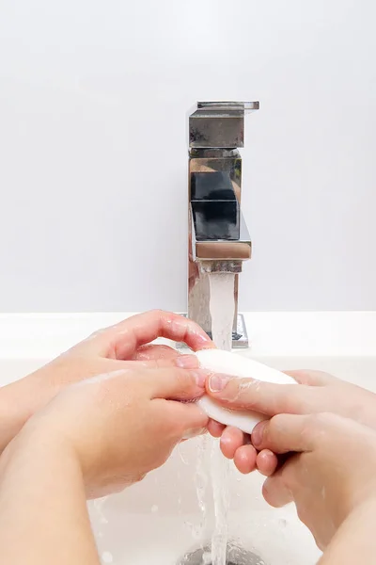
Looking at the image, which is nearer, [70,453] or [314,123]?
[70,453]

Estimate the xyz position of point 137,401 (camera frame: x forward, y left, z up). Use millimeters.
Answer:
(429, 39, -92)

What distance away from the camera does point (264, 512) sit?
0.59 meters

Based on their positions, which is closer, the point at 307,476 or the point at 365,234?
the point at 307,476

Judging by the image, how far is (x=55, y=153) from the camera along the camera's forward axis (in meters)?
0.63

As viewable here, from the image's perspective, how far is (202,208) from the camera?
0.53 meters

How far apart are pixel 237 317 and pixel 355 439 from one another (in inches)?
11.3

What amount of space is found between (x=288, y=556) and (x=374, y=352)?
230 millimetres

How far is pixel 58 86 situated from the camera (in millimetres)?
612

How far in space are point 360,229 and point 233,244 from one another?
27 cm

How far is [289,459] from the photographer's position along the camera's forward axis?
476mm

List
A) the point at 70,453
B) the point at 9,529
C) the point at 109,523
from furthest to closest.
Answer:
the point at 109,523
the point at 70,453
the point at 9,529

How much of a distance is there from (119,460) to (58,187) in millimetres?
350

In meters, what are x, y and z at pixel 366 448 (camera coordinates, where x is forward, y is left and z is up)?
(0.36, -0.12, -0.11)

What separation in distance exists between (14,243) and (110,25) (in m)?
0.27

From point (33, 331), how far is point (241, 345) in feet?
0.81

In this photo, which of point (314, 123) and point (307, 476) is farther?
point (314, 123)

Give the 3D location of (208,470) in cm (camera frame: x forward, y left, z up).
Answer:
(59, -2, -20)

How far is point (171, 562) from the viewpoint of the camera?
0.56 metres

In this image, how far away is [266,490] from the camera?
0.50m

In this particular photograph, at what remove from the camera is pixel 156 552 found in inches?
22.1

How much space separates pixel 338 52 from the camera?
0.61 meters

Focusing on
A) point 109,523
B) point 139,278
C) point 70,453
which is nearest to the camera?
point 70,453
